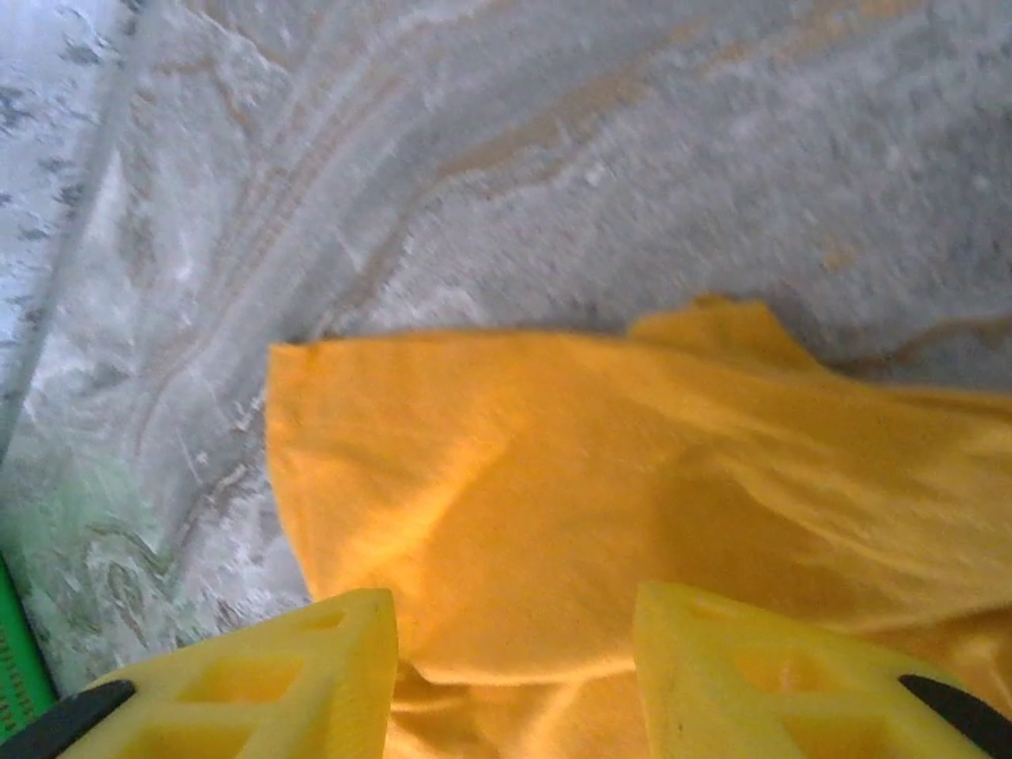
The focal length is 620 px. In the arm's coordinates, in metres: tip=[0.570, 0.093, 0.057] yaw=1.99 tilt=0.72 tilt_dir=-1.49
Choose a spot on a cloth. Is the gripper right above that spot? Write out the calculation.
Cloth: at (503, 478)
Going straight down, the gripper lands at: (597, 552)
Error right in the picture ≈ -0.022 m
Error up in the picture ≈ 0.009 m
Picture right, in the arm's axes = (cos(yaw), sin(yaw)) = (cos(1.99), sin(1.99)) = (-0.407, 0.913)
Picture up, in the arm's axes = (-sin(yaw), cos(yaw)) = (-0.913, -0.407)
Move = error right × picture right + error up × picture up = -0.022 × (-0.407, 0.913) + 0.009 × (-0.913, -0.407) = (0.001, -0.024) m
Target = tip + move = (0.570, 0.093) + (0.001, -0.024) = (0.571, 0.069) m
Length of the move = √(0.001² + (-0.024)²) = 0.024 m
Lined up (within 0.02 m)? 0.024 ≥ 0.02, so no
